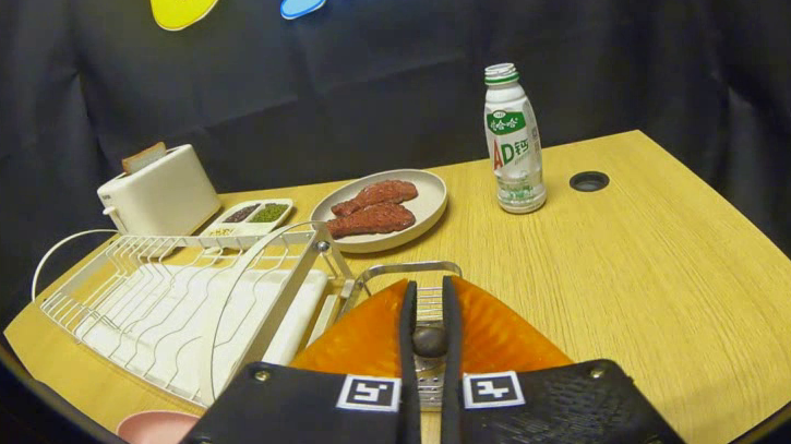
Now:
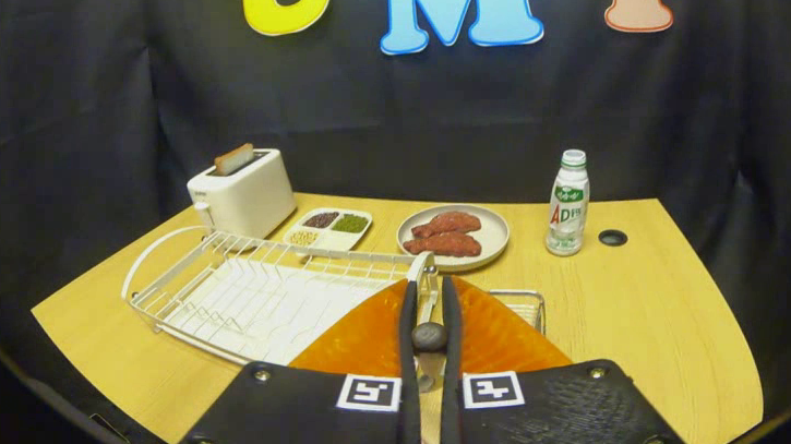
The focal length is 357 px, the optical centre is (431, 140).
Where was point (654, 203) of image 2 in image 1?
[636, 135]
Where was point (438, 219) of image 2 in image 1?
[365, 193]
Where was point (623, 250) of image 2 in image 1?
[606, 195]
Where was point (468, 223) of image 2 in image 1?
[401, 191]
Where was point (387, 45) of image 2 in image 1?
[287, 9]
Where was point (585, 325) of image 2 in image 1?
[566, 292]
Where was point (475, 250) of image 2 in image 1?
[405, 221]
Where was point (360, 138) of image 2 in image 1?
[277, 117]
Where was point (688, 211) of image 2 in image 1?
[684, 141]
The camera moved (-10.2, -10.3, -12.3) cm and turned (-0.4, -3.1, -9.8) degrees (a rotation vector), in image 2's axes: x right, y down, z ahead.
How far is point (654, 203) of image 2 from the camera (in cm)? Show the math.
Same point in image 1: (636, 135)
Lens distortion: too large to triangulate
Estimated depth ≈ 68.7 cm
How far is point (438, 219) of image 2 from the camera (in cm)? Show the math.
Same point in image 1: (365, 193)
Lens distortion: too large to triangulate
Estimated depth ≈ 68.2 cm
